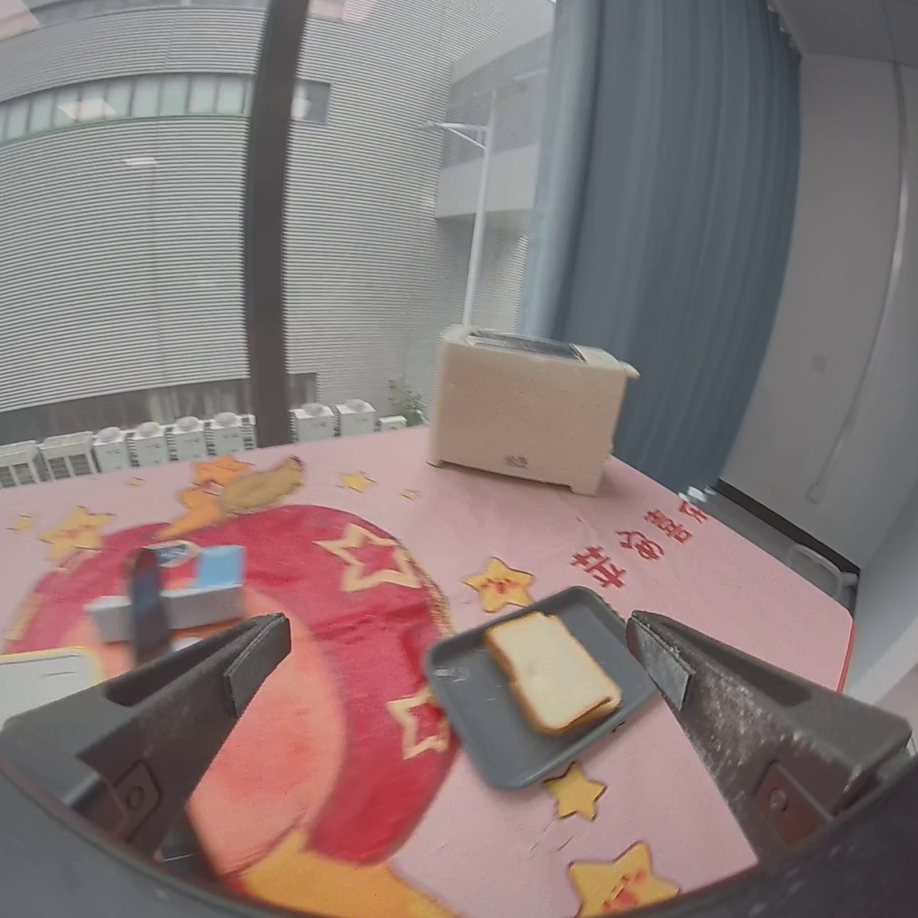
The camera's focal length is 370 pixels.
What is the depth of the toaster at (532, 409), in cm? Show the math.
Real size ≈ 21.8 cm
Edge pixels: (435, 390), (616, 426)
Apparent size = sqrt((616 - 435)^2 + (426 - 390)^2) = 185 px
Depth = focal length * real size / apparent size = 370 * 21.8 / 185 = 43.6 cm
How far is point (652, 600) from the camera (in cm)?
29.6
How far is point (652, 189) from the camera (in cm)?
63.9
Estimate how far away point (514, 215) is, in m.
0.805
